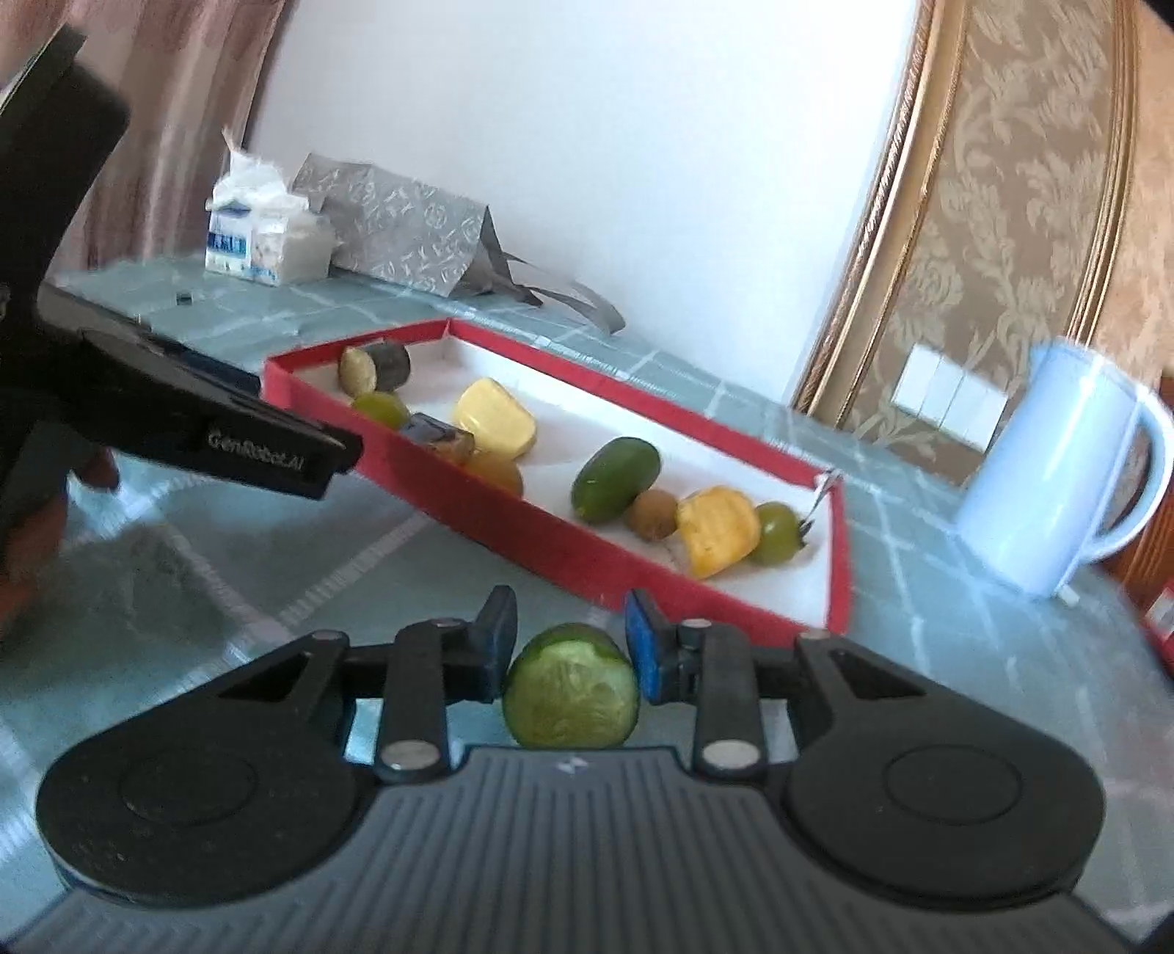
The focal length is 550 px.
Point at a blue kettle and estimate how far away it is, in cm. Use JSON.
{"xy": [1033, 508], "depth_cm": 37.0}
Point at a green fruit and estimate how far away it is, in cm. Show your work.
Pixel: (625, 465)
Edge pixels: (592, 456), (633, 500)
Size in the image = √((633 - 592)² + (500 - 456)²) = 60 px
Physical size ≈ 3.1 cm
Distance from the camera = focal length · physical size / size in the image = 550 · 3.1 / 60 = 28.4 cm
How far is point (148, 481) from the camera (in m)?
0.194
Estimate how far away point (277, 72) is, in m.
0.872
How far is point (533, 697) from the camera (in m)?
0.107
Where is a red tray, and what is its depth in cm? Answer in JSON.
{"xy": [580, 409], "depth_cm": 39.7}
